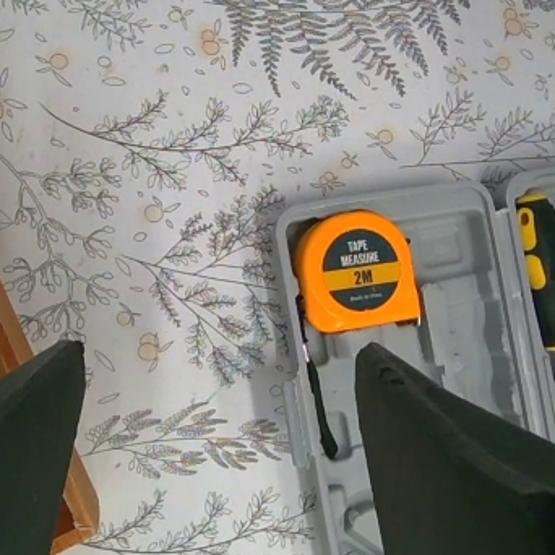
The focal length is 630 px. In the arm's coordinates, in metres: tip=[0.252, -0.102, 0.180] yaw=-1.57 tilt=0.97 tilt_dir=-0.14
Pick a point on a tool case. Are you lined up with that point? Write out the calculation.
Tool case: pixel (476, 343)
Spot straight below the gripper: (154, 341)
Error right in the picture ≈ 0.173 m
Error up in the picture ≈ -0.002 m
Picture right, in the arm's axes = (cos(yaw), sin(yaw)) = (cos(-1.57), sin(-1.57)) = (0.001, -1.000)
Picture up, in the arm's axes = (-sin(yaw), cos(yaw)) = (1.000, 0.001)
Move = error right × picture right + error up × picture up = 0.173 × (0.001, -1.000) + (-0.002) × (1.000, 0.001) = (-0.002, -0.173) m
Goal = tip + move = (0.252, -0.102) + (-0.002, -0.173) = (0.250, -0.275) m
Length of the move = √((-0.002)² + (-0.173)²) = 0.173 m
Lined up (within 0.02 m)? 0.173 ≥ 0.02, so no
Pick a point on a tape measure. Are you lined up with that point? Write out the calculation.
Tape measure: pixel (352, 260)
Spot straight below the gripper: (154, 341)
Error right in the picture ≈ 0.094 m
Error up in the picture ≈ 0.039 m
Picture right, in the arm's axes = (cos(yaw), sin(yaw)) = (cos(-1.57), sin(-1.57)) = (0.001, -1.000)
Picture up, in the arm's axes = (-sin(yaw), cos(yaw)) = (1.000, 0.001)
Move = error right × picture right + error up × picture up = 0.094 × (0.001, -1.000) + 0.039 × (1.000, 0.001) = (0.039, -0.094) m
Goal = tip + move = (0.252, -0.102) + (0.039, -0.094) = (0.291, -0.196) m
Length of the move = √(0.039² + (-0.094)²) = 0.102 m
Lined up (within 0.02 m)? 0.102 ≥ 0.02, so no
